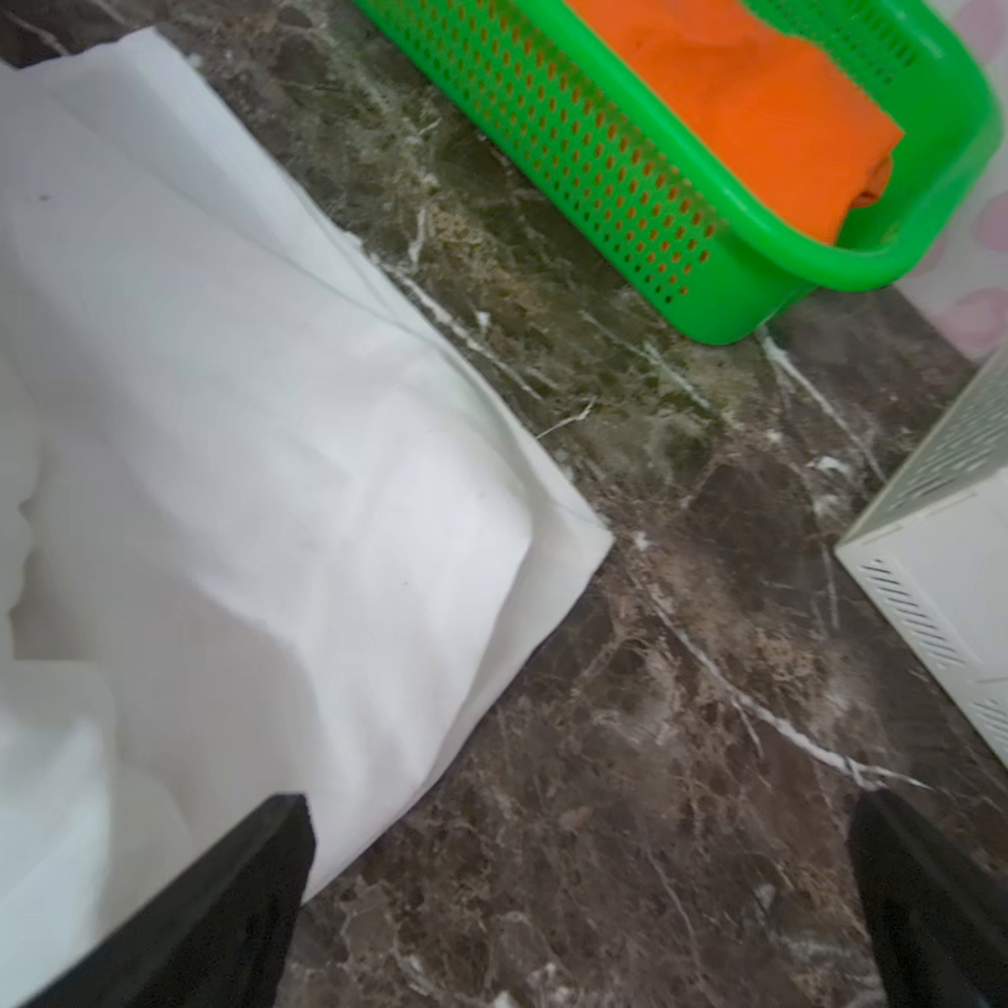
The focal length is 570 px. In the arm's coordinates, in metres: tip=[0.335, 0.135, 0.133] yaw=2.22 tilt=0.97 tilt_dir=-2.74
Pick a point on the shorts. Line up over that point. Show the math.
Shorts: pixel (123, 436)
Going straight down, the gripper lands at: (462, 814)
Gap right in the image: about -0.131 m
Gap up in the image: about 0.109 m
Image right, in the arm's axes = (cos(yaw), sin(yaw)) = (cos(2.22), sin(2.22)) = (-0.605, 0.797)
Image up, in the arm's axes = (-sin(yaw), cos(yaw)) = (-0.797, -0.605)
Move = gap right * image right + gap up * image up = -0.131 * (-0.605, 0.797) + 0.109 * (-0.797, -0.605) = (-0.008, -0.170) m
Target = tip + move = (0.335, 0.135) + (-0.008, -0.170) = (0.327, -0.035) m
Length of the move = sqrt((-0.008)^2 + (-0.170)^2) = 0.170 m
Lined up before the move (within 0.02 m)? 0.170 >= 0.02, so no
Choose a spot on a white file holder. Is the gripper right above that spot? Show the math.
White file holder: pixel (998, 612)
Going straight down, the gripper lands at: (462, 814)
Gap right in the image: about 0.215 m
Gap up in the image: about 0.074 m
Image right, in the arm's axes = (cos(yaw), sin(yaw)) = (cos(2.22), sin(2.22)) = (-0.605, 0.797)
Image up, in the arm's axes = (-sin(yaw), cos(yaw)) = (-0.797, -0.605)
Move = gap right * image right + gap up * image up = 0.215 * (-0.605, 0.797) + 0.074 * (-0.797, -0.605) = (-0.189, 0.127) m
Target = tip + move = (0.335, 0.135) + (-0.189, 0.127) = (0.146, 0.262) m
Length of the move = sqrt((-0.189)^2 + 0.127^2) = 0.228 m
Lined up (within 0.02 m)? 0.228 >= 0.02, so no
